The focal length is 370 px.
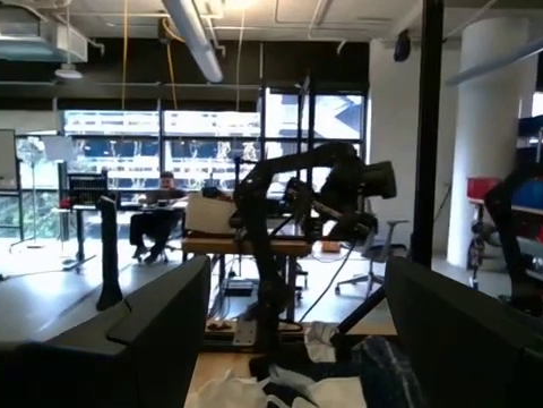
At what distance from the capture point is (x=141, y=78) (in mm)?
4585

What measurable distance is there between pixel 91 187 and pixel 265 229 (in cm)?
388.7

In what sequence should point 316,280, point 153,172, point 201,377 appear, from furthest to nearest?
point 153,172 > point 316,280 > point 201,377

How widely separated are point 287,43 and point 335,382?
4.661 meters

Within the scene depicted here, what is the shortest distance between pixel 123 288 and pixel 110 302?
0.936ft

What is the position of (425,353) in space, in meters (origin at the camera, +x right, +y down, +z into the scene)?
(0.034, 0.033, 0.082)

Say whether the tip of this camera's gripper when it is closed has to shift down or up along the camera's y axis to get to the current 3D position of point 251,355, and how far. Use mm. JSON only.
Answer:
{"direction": "down", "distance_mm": 338}

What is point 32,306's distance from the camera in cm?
319.2

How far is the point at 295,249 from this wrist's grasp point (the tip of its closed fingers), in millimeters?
2061

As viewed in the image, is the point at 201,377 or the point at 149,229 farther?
the point at 149,229

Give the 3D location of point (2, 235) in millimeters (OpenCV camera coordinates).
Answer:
(-3283, 380, 4343)

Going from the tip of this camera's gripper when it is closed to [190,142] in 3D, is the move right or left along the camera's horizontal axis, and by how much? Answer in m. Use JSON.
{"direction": "left", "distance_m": 1.012}

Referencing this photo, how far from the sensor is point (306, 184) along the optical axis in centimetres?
70.7

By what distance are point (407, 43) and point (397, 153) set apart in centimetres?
130.9

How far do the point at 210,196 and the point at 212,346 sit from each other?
153.1cm

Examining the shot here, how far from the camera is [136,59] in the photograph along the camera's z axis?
4.601 metres

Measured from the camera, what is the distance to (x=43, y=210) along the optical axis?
4397 millimetres

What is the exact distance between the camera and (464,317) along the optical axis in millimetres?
69

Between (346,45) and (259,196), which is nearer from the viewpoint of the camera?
(259,196)

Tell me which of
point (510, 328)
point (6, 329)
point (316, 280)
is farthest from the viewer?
point (316, 280)

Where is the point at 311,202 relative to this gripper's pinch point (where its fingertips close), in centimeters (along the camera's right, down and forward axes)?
(6.9, -2.3, 59.5)

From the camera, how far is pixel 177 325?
2.98 inches

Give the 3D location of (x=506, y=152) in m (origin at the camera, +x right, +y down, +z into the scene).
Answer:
(2.359, -0.517, 3.728)

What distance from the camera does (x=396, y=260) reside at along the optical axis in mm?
99

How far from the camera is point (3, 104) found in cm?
455.6

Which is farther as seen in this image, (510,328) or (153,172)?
(153,172)

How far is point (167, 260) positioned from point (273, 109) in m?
2.224
